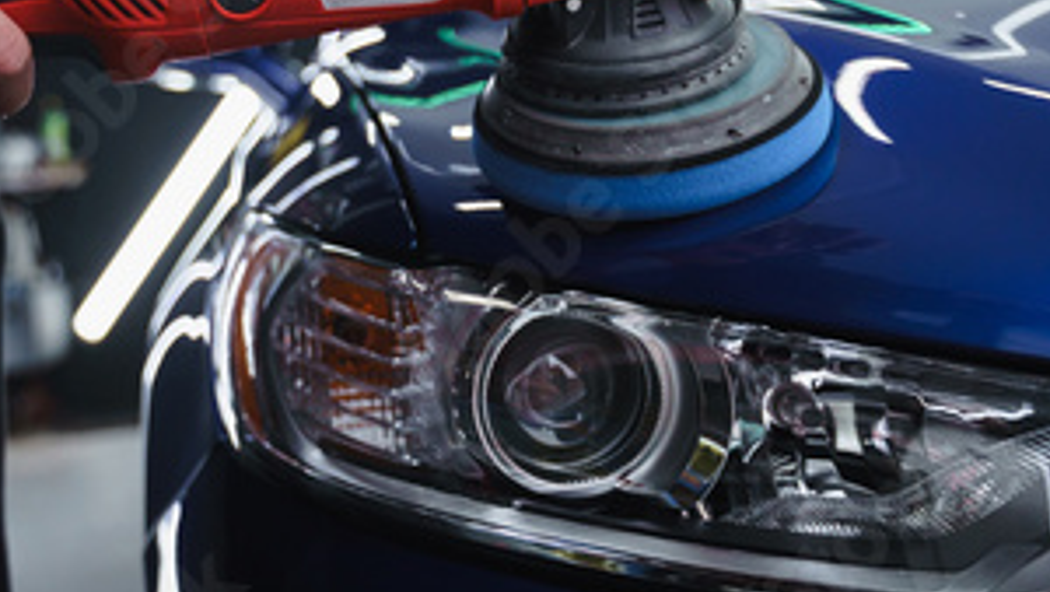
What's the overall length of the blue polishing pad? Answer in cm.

Around 14.8 centimetres

